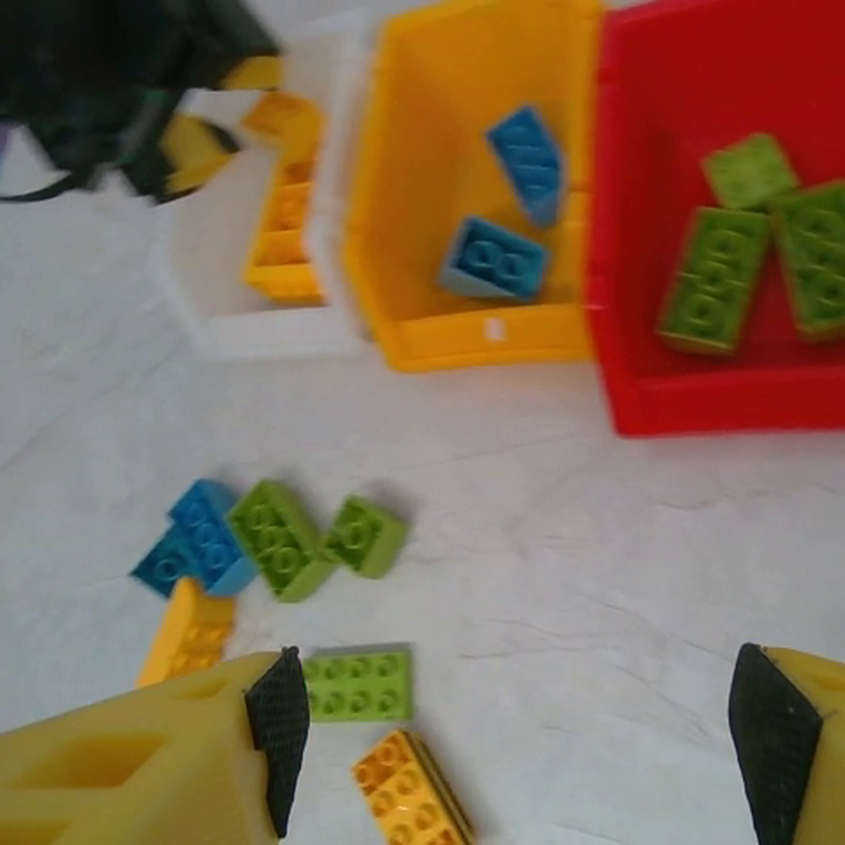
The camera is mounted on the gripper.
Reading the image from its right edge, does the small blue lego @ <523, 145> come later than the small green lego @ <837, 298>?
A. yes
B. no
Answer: A
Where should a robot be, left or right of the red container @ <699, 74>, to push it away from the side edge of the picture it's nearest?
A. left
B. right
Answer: B
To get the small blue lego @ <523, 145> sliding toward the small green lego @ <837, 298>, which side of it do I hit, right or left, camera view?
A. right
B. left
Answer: B
